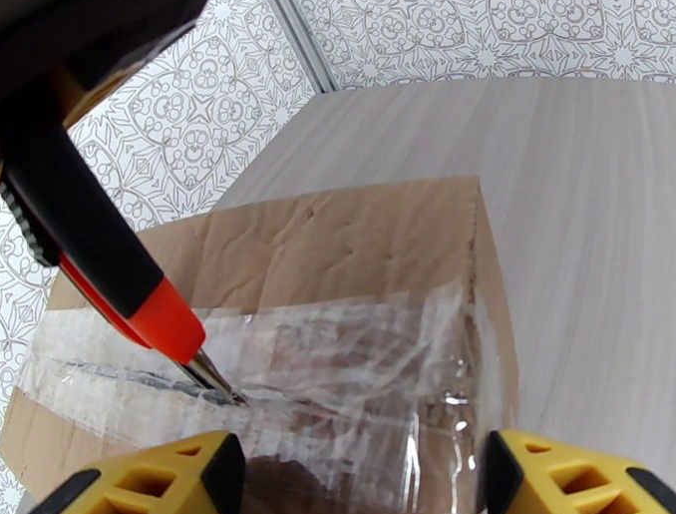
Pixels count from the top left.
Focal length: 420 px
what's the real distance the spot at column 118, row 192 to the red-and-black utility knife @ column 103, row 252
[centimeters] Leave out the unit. 47.4
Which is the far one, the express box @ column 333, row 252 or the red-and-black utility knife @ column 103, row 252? express box
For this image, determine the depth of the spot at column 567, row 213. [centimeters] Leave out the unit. 30.2
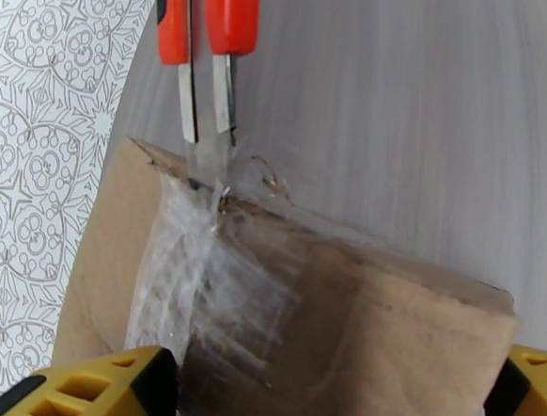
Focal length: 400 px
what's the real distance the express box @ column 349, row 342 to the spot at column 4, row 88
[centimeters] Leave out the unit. 48.3
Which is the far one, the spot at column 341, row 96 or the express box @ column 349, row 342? spot at column 341, row 96
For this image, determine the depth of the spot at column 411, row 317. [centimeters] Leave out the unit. 7.0
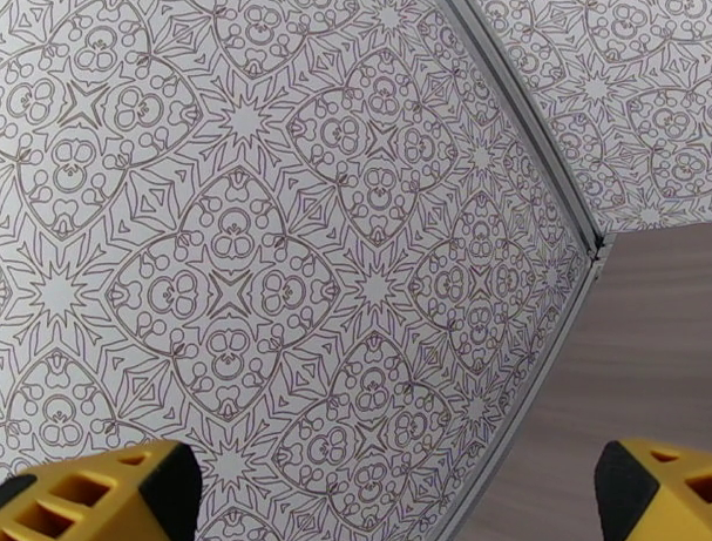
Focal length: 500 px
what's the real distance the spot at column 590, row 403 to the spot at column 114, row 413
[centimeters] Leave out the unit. 46.1
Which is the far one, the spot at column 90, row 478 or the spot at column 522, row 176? spot at column 522, row 176
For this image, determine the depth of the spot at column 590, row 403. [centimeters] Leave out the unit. 46.8
